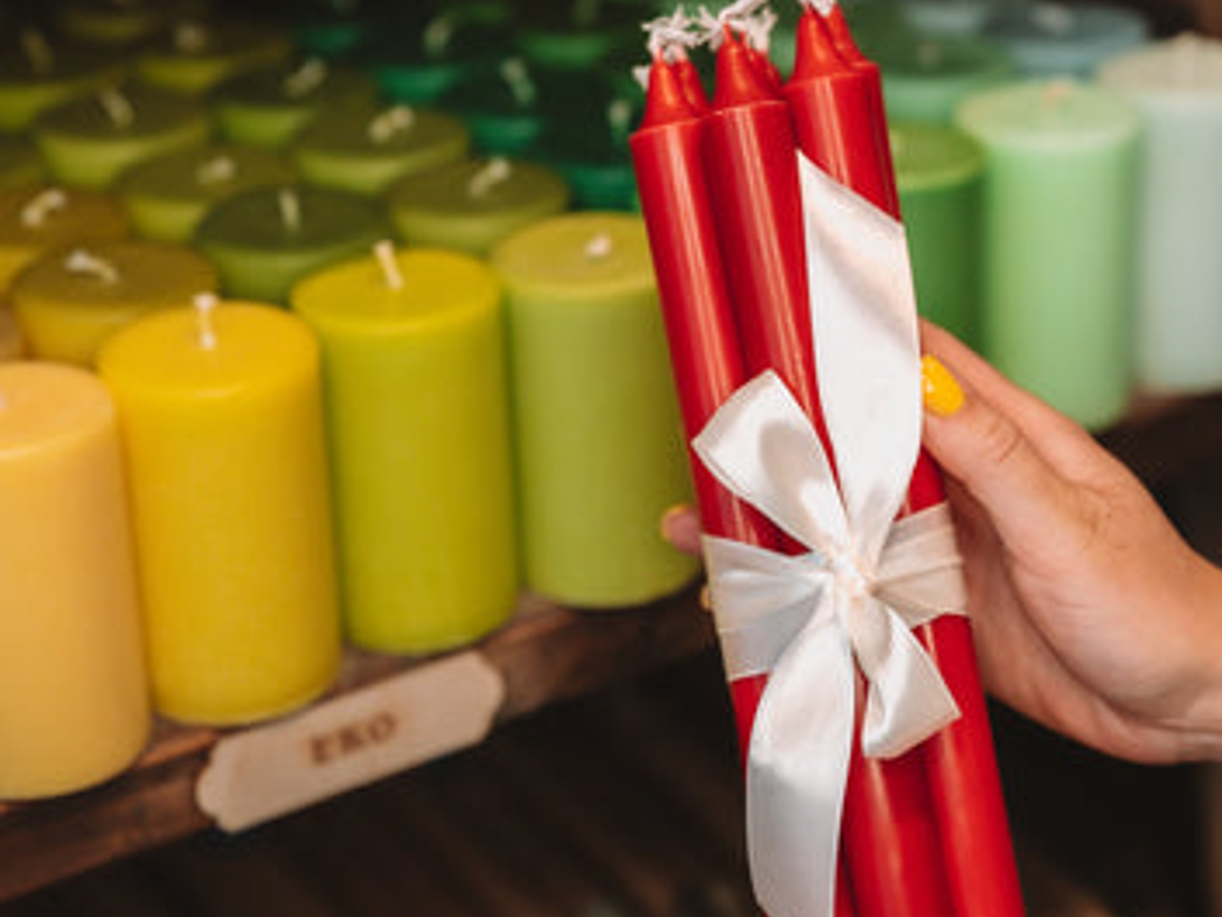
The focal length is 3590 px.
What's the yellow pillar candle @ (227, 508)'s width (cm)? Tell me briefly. 5.2 cm, roughly.
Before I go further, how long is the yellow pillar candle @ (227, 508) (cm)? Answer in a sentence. It comes to about 11.5 cm.
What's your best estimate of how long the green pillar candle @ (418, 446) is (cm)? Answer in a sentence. My estimate is 11.6 cm.
